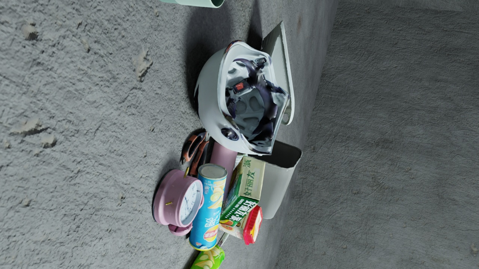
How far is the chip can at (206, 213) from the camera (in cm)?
83.5
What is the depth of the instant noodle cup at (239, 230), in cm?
107.7
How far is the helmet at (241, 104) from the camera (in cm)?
76.7
